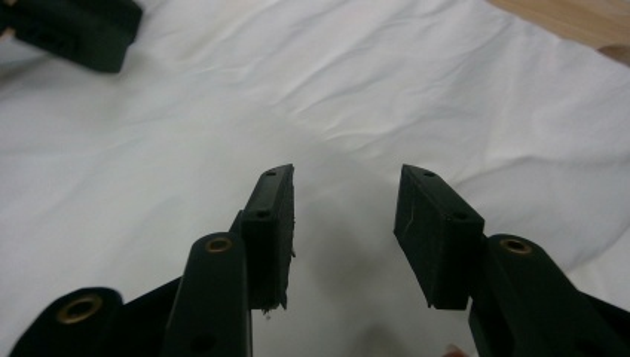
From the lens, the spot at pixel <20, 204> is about 183 mm away.
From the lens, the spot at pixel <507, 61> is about 234 mm away.
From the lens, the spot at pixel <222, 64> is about 241 mm away.
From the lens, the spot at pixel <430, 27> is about 258 mm away.
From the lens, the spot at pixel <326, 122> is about 207 mm away.
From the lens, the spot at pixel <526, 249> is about 71 mm away.
